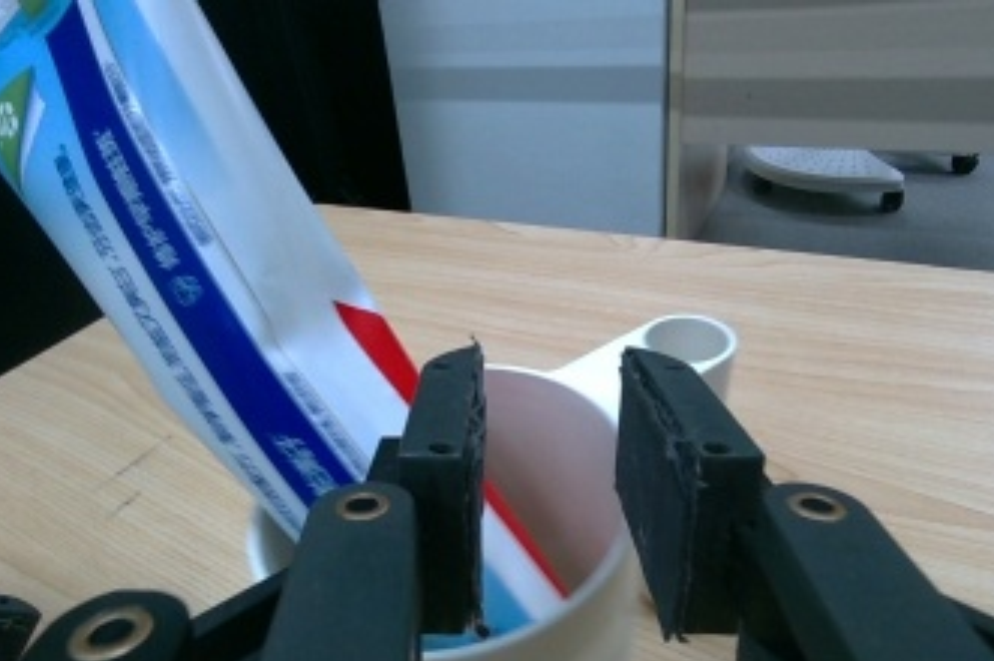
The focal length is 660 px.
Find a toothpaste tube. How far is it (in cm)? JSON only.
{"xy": [88, 88], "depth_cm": 10.2}
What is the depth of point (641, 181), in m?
1.454
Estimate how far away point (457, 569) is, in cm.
7.8
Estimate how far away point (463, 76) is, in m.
1.447
